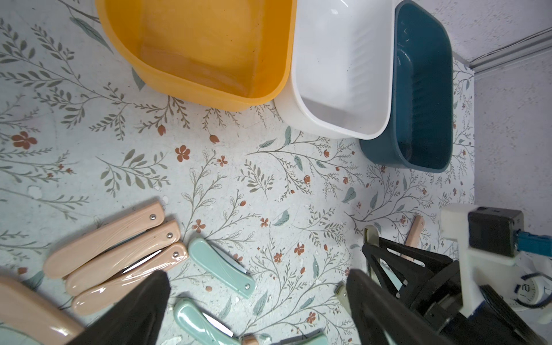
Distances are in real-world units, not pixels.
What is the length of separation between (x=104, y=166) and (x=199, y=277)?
14.8cm

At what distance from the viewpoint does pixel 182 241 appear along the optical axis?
0.706ft

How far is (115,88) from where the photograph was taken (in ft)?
0.634

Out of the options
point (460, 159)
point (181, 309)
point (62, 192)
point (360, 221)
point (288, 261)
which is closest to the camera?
point (62, 192)

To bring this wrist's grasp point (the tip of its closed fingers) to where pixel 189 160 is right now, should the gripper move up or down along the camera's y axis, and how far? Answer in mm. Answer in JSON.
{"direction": "up", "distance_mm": 62}

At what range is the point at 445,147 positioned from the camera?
0.335m

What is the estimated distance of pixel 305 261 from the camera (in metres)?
0.278

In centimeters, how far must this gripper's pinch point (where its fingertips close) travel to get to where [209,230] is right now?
14.7

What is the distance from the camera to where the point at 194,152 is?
0.222m

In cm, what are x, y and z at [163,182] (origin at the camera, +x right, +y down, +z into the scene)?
(-10.7, 1.2, 21.0)

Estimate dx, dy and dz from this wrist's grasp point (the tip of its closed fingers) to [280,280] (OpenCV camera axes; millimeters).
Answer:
(24, 89, 167)

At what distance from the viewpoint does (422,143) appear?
14.29 inches

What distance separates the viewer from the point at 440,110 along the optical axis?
34.9 cm

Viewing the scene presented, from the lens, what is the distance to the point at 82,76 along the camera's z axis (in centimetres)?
18.4

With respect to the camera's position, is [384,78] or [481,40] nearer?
[384,78]

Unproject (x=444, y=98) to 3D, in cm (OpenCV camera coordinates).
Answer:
(32.6, -12.1, 34.4)

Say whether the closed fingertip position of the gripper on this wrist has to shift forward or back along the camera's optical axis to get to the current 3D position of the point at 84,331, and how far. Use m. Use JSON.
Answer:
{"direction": "back", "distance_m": 0.033}

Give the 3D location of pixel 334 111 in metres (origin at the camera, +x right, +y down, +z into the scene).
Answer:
(0.110, -0.087, 0.298)

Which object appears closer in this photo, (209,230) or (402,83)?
(209,230)

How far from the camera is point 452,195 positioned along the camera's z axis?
0.450 metres

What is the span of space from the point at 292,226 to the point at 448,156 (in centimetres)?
29.5

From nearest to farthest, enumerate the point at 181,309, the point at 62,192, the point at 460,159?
1. the point at 62,192
2. the point at 181,309
3. the point at 460,159

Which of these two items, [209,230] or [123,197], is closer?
[123,197]

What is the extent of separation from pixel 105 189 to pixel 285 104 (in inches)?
8.08

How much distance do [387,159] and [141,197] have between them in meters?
0.327

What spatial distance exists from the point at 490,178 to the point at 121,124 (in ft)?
2.722

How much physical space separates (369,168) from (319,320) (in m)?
0.235
